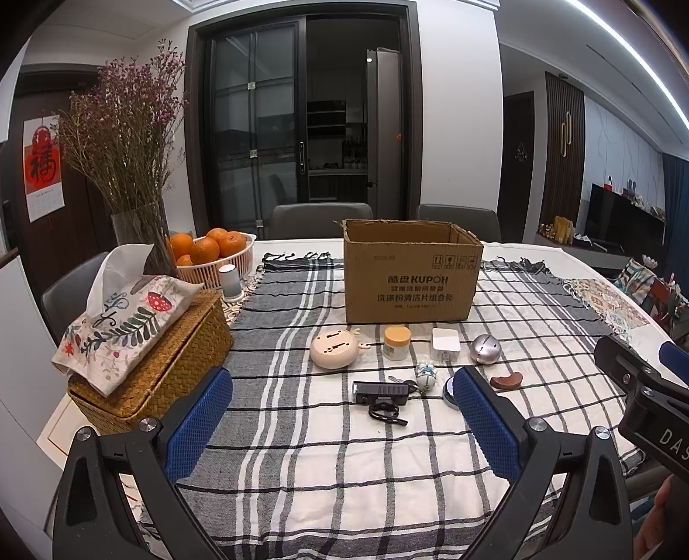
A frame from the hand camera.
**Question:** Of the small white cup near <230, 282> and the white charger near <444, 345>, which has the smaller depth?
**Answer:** white charger

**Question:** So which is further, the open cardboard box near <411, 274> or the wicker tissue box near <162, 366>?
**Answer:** open cardboard box

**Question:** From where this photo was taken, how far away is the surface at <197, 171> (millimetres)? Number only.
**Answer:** 1558

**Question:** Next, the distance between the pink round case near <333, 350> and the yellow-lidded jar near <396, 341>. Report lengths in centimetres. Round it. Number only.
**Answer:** 9

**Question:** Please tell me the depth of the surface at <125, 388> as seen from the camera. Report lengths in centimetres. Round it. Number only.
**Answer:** 20

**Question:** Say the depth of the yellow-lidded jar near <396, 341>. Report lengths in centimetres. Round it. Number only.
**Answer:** 37

